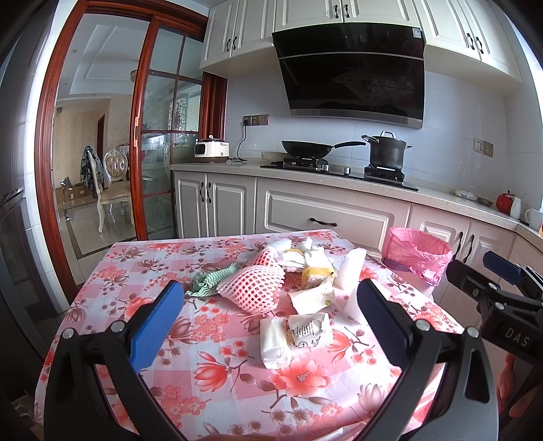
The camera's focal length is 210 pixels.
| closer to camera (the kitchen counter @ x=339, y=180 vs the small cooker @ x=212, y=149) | The kitchen counter. |
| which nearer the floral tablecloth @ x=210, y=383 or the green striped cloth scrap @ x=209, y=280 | The floral tablecloth. |
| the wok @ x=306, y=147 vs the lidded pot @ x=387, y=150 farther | The wok. |
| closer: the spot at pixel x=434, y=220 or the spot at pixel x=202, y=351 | The spot at pixel x=202, y=351. |
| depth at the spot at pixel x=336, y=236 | 0.731 meters. |
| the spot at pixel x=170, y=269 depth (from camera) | 0.466 meters. |
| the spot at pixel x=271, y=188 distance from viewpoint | 1.010 meters. |
